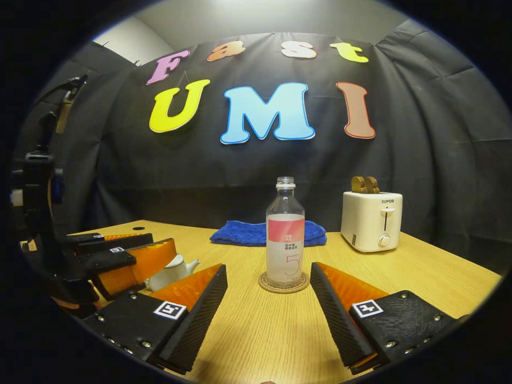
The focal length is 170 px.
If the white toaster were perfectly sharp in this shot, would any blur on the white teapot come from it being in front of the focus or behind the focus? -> in front of the focus
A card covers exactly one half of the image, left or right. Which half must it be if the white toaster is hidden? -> right
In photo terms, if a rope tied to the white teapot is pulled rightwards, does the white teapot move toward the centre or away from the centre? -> toward the centre
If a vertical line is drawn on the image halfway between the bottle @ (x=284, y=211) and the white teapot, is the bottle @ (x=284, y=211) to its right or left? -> right
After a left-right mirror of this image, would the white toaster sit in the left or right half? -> left
